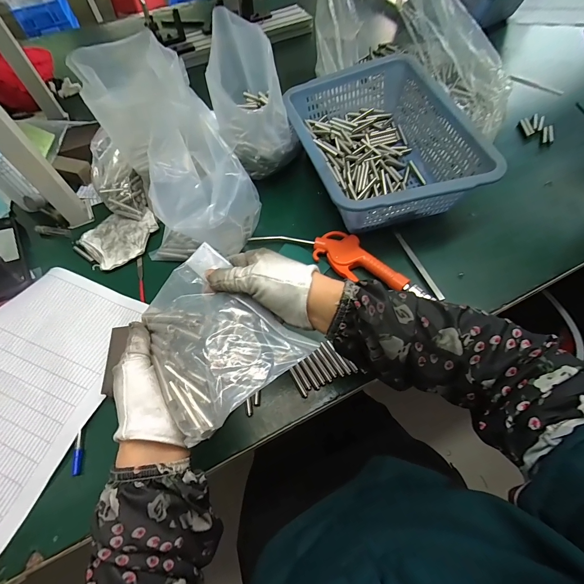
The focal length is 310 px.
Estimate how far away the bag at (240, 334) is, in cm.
27.0
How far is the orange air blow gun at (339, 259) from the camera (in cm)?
43.3
